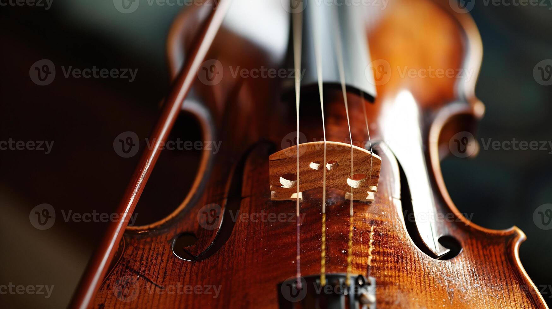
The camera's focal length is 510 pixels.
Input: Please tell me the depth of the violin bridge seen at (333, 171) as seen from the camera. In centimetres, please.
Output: 17.5 centimetres.
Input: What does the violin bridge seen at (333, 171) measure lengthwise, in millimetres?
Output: 37 millimetres.
